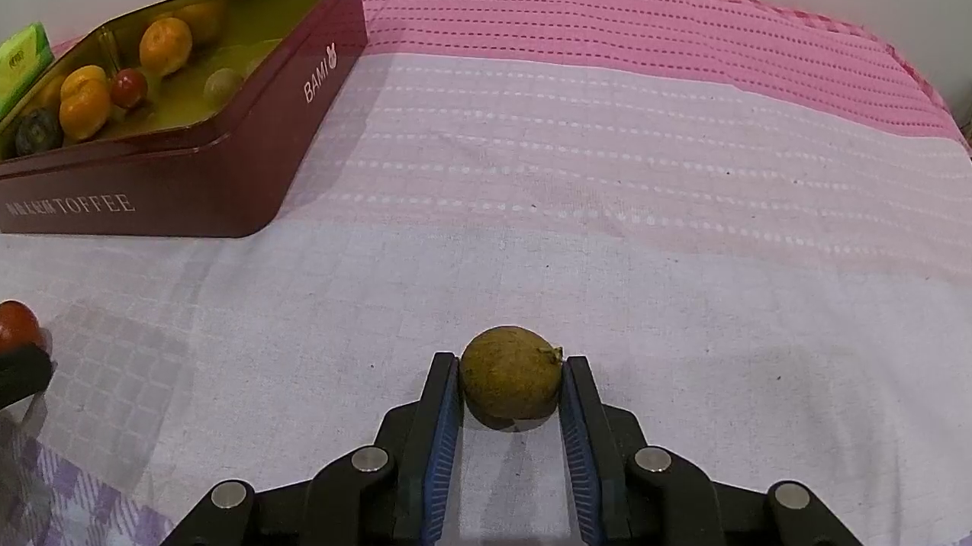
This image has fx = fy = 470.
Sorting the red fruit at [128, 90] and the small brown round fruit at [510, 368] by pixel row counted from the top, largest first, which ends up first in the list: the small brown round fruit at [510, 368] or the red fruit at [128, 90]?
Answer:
The small brown round fruit.
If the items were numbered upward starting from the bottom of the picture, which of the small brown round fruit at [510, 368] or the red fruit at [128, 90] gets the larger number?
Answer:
The red fruit.
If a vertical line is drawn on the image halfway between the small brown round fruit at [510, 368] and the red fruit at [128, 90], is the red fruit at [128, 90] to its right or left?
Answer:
Left.
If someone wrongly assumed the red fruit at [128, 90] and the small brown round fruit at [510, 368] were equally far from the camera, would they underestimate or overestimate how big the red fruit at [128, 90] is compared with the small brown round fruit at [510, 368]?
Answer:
Underestimate.
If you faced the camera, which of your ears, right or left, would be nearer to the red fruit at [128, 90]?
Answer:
Right.
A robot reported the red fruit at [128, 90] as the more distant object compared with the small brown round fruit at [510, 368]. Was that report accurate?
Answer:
Yes.
